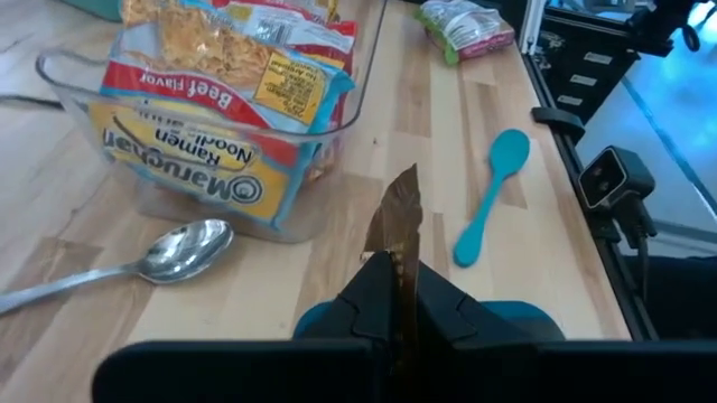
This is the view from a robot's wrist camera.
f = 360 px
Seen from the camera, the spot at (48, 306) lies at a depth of 8.1 inches.
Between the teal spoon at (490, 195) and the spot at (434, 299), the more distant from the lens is the teal spoon at (490, 195).
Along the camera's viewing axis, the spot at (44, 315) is 8.0 inches out.
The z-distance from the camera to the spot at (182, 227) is 9.2 inches.
